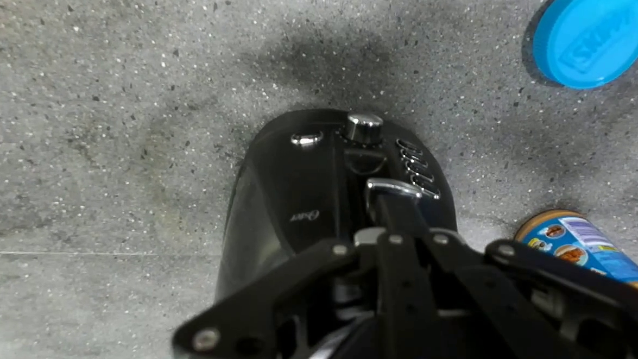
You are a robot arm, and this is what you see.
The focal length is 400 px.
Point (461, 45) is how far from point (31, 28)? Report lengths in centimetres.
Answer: about 29.9 centimeters
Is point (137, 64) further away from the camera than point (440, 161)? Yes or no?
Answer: no
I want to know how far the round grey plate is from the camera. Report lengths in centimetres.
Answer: I can't see the round grey plate here.
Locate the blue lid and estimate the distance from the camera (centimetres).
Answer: (592, 34), 27.7 centimeters
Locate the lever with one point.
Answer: (393, 187)
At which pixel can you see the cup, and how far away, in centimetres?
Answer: I can't see the cup here.
